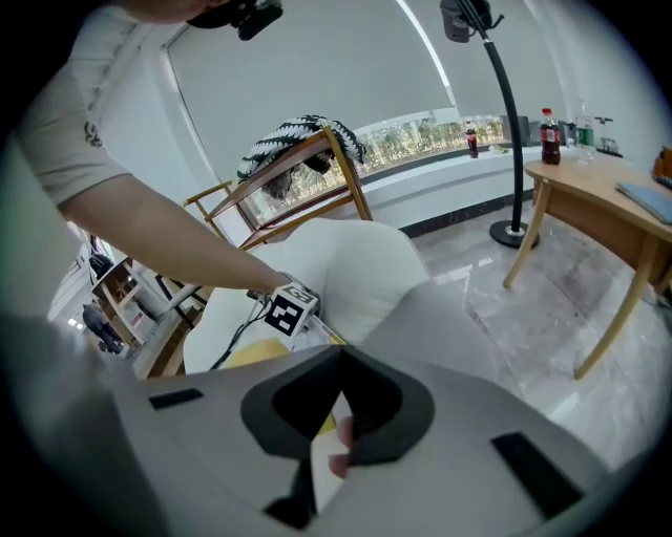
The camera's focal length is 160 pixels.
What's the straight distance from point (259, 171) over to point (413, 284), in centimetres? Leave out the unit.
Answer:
57.2
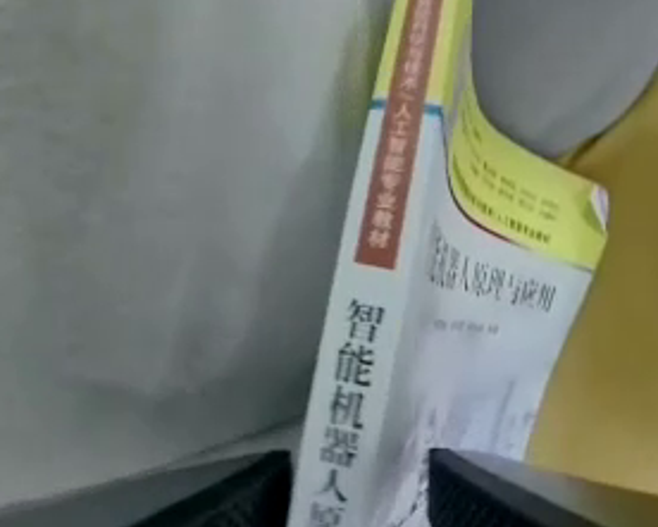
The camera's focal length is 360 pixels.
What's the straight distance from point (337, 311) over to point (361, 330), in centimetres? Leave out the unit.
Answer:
0.6
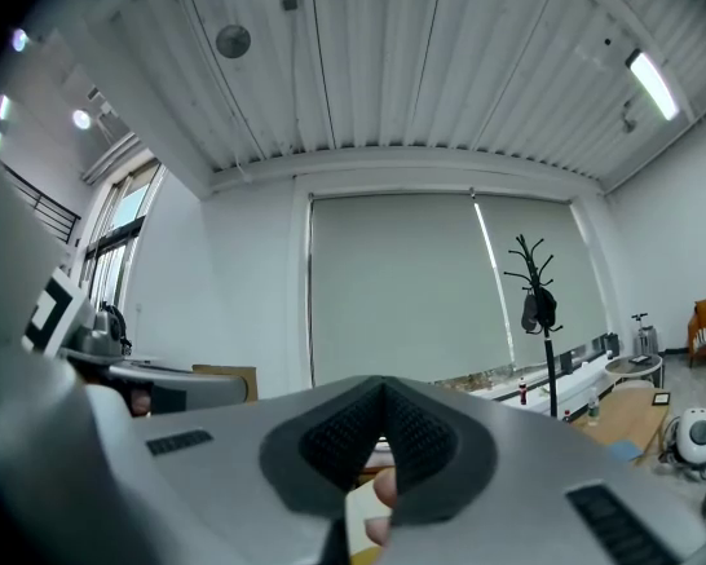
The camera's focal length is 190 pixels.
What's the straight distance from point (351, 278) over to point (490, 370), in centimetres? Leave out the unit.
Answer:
148.1
